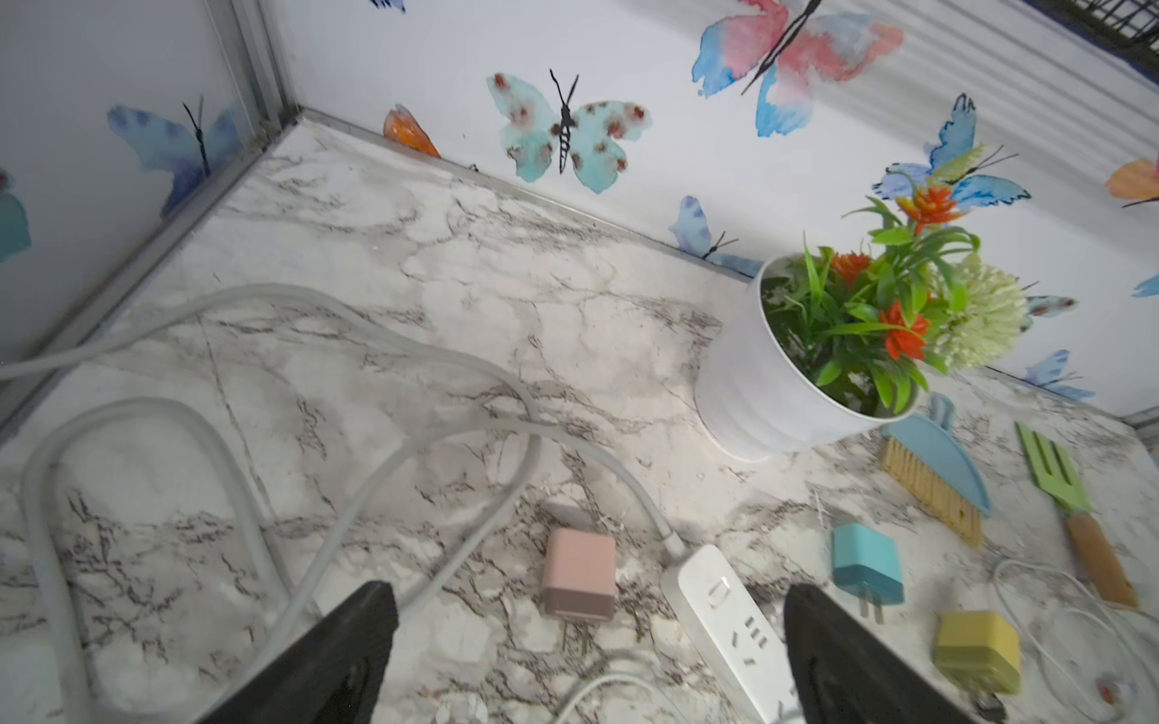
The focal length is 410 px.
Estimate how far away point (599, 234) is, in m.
0.430
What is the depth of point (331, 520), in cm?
23.8
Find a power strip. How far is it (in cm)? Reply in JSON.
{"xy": [727, 621], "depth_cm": 25.4}
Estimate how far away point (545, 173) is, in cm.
42.5
